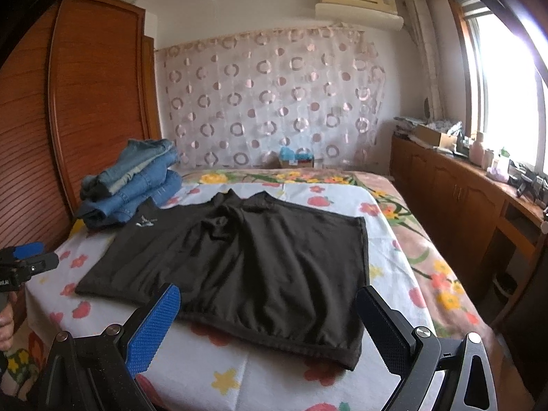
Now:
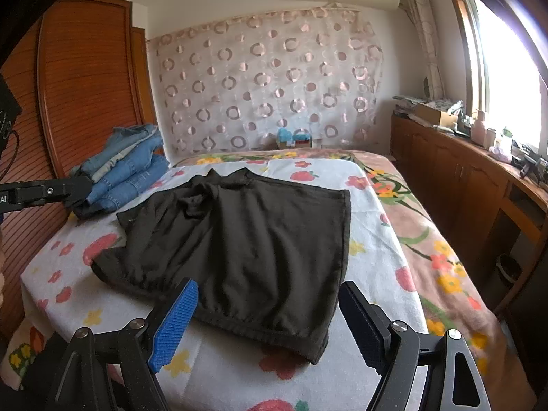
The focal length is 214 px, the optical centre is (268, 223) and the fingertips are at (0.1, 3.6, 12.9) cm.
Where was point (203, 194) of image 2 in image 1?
[227, 216]
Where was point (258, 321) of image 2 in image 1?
[301, 338]
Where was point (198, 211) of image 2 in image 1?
[223, 233]
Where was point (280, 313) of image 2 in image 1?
[322, 330]
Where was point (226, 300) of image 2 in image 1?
[269, 321]
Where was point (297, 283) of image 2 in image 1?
[331, 305]
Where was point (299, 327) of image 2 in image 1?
[338, 341]
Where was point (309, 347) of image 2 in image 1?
[349, 356]
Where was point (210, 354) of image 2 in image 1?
[258, 370]
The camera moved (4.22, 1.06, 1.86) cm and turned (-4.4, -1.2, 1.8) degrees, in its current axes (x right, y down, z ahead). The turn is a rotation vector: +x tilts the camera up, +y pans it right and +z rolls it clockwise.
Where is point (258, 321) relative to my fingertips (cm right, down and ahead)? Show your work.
In image 1: (301, 338)
Lens distortion: too large to triangulate
Estimated depth ≈ 14.9 cm
Right of the camera ≈ -0.7 cm
Down from the camera ≈ 7.4 cm
From the fingertips = (right, down, depth) - fingertips = (-0.7, 7.4, 14.9) - (0.1, 3.6, 12.9) = (-0.8, 3.8, 2.0) cm
Between the fingers? no
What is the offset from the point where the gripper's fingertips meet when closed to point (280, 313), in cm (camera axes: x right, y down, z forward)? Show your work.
In image 1: (322, 330)
Lens distortion: too large to triangulate
Estimated depth ≈ 14.6 cm
Right of the camera ≈ 0.9 cm
Down from the camera ≈ 6.5 cm
From the fingertips = (right, down, depth) - fingertips = (0.9, 6.5, 14.6) - (0.1, 3.6, 12.9) = (0.8, 2.9, 1.7) cm
Between the fingers? no
